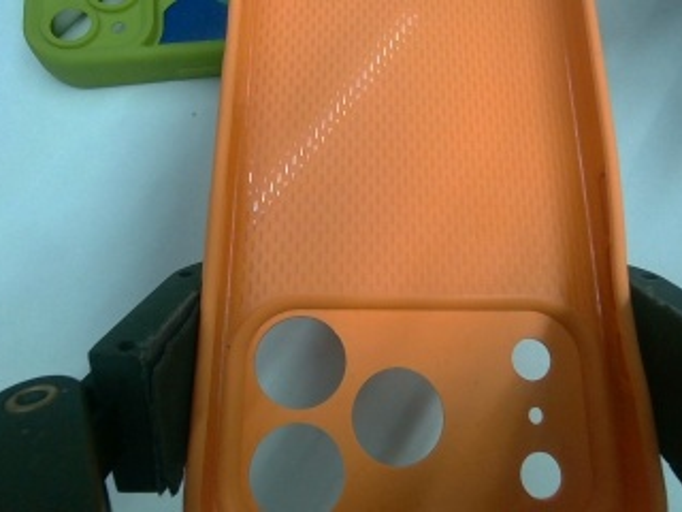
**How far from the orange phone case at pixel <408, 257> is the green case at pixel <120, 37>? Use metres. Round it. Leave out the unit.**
0.13

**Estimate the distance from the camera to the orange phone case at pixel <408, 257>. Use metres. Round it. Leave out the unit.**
0.08

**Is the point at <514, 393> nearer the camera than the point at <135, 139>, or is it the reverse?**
point at <514, 393>

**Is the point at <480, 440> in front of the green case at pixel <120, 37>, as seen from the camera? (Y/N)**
Y

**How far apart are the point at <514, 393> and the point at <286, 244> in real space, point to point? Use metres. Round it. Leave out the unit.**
0.05

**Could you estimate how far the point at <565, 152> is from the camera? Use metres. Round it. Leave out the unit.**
0.08

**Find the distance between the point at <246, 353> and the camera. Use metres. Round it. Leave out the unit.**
0.08

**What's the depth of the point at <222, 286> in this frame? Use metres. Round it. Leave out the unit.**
0.08

